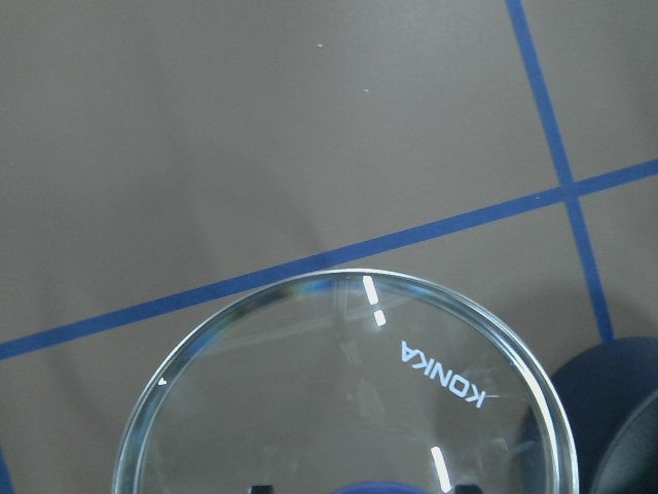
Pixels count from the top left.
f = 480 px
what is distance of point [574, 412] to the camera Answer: 28.9 centimetres
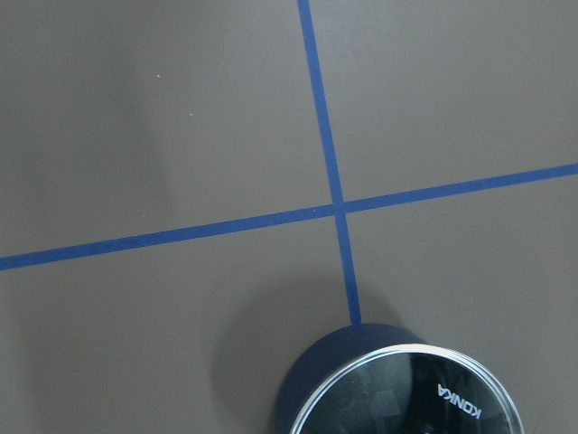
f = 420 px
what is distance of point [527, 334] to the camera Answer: 39.3 centimetres
